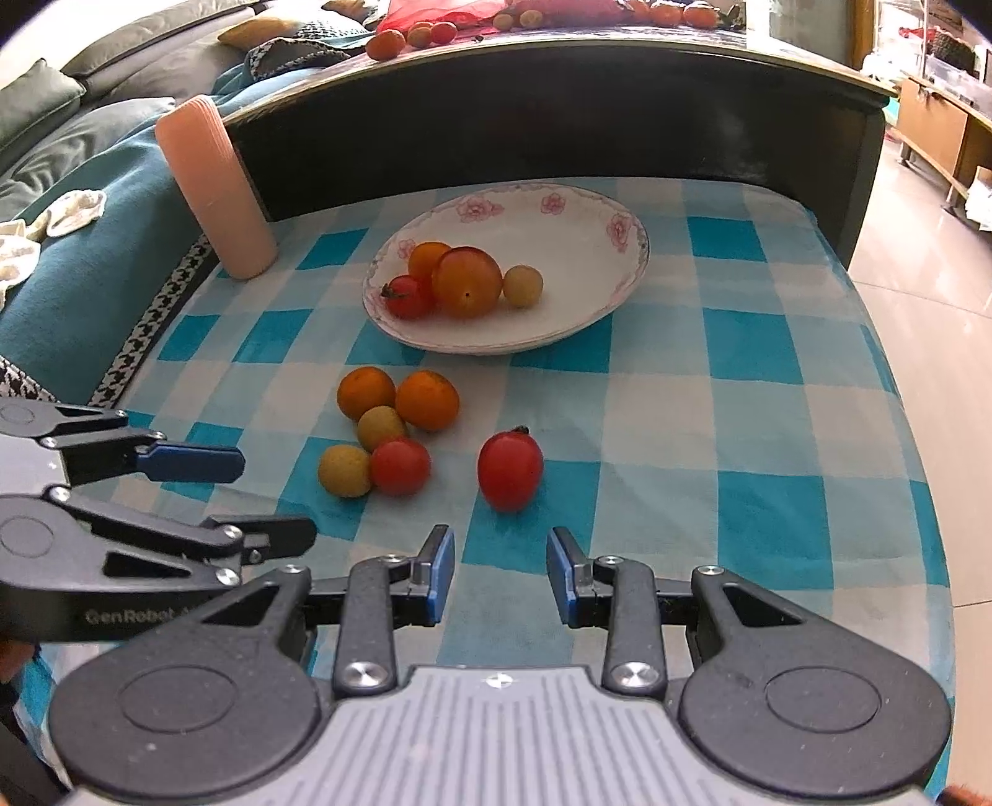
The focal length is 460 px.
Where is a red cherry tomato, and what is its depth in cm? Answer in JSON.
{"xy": [408, 297], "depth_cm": 26.6}
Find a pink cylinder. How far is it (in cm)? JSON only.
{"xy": [198, 149], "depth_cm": 27.1}
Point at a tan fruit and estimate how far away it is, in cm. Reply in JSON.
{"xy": [380, 423], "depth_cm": 23.0}
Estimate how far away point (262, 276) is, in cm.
38.7
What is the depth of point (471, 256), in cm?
25.8
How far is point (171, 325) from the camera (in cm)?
36.9
